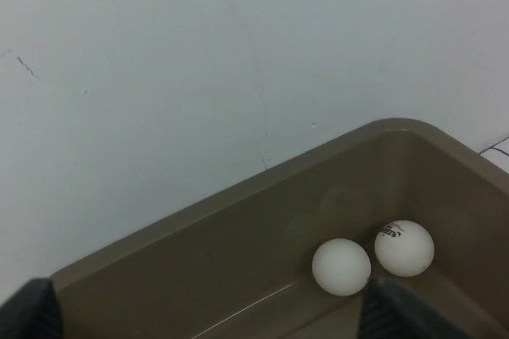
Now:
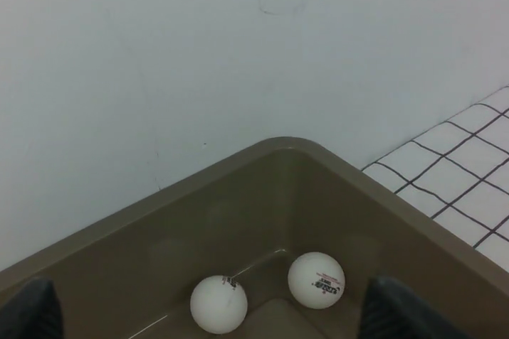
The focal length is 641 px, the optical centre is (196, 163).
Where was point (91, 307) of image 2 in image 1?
[197, 282]
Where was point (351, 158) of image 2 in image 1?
[468, 141]
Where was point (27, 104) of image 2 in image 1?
[144, 79]
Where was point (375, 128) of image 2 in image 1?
[493, 111]
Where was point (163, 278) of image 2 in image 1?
[267, 258]
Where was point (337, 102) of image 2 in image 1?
[453, 83]
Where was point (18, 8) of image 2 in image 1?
out of view
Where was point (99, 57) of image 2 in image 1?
[214, 34]
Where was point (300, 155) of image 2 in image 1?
[412, 137]
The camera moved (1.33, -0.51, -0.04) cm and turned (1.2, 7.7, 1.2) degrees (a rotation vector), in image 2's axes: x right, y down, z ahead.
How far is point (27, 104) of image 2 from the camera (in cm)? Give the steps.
Match in image 1: (144, 79)
Lens distortion: small
Corrected for the turn = (144, 79) rotated by (-1.2, -7.7, -1.2) degrees = (54, 93)
Disparity in x = 54 − 27 = 27 px
Pixels from centre = 54 − 196 = -142 px
Depth = (focal length × move right − pixels from centre × move ahead) / disparity = (641 × 1.33 − (-142) × (-0.04)) / 27 = (852.53 − 5.68) / 27 = 846.85 / 27 = 31.4 cm
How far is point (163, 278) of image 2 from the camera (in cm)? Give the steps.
Match in image 1: (267, 258)
Lens distortion: small
Corrected for the turn = (267, 258) rotated by (-1.2, -7.7, -1.2) degrees = (183, 271)
Disparity in x = 183 − 163 = 20 px
Pixels from centre = 183 − 196 = -13 px
Depth = (focal length × move right − pixels from centre × move ahead) / disparity = (641 × 1.33 − (-13) × (-0.04)) / 20 = (852.53 − 0.52) / 20 = 852.01 / 20 = 42.6 cm
